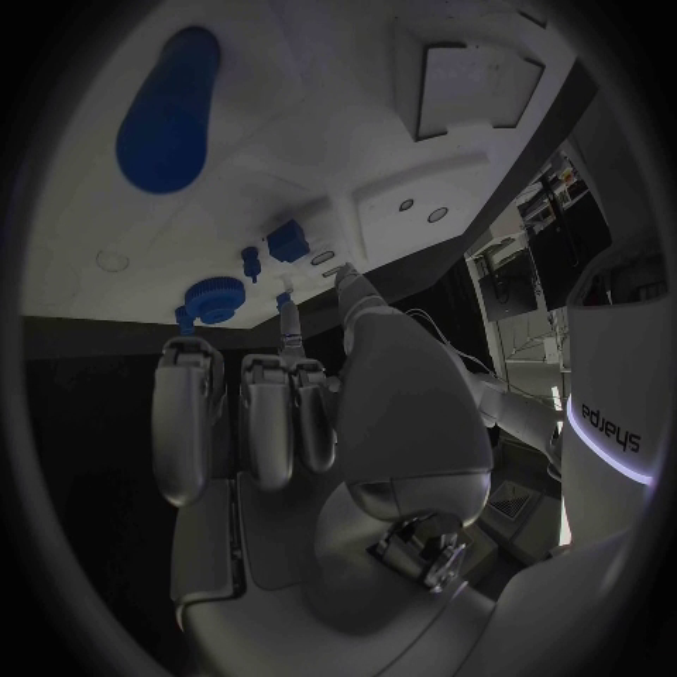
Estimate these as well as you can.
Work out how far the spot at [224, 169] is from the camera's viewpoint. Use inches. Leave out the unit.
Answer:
2.7
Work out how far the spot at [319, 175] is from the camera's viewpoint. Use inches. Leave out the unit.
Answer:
3.8
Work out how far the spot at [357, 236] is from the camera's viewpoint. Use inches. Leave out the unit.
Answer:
6.9
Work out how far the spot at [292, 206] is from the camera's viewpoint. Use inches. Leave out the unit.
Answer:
4.4
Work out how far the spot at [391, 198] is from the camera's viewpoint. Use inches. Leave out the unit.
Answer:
4.8
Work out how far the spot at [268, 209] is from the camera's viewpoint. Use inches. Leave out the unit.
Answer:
4.2
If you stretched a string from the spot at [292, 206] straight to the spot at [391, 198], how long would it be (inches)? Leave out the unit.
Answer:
2.8
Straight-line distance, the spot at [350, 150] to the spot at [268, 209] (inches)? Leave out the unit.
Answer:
2.3
